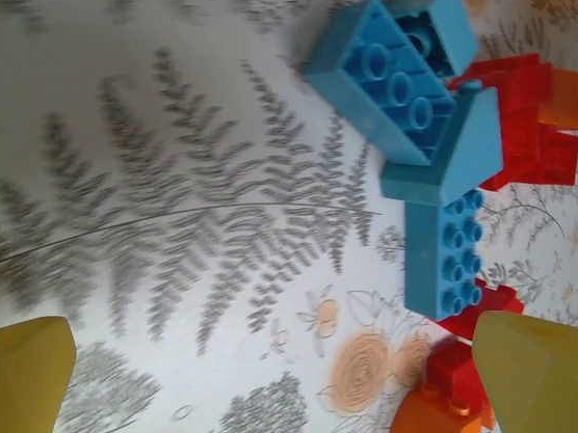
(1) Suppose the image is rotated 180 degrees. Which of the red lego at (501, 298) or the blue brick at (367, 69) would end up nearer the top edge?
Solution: The red lego.
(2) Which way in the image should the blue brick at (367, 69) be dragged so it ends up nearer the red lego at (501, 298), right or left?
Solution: Right.
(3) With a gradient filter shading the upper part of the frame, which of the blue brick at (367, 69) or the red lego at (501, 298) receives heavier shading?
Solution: The blue brick.
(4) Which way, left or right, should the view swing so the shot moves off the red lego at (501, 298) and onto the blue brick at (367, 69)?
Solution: Left.
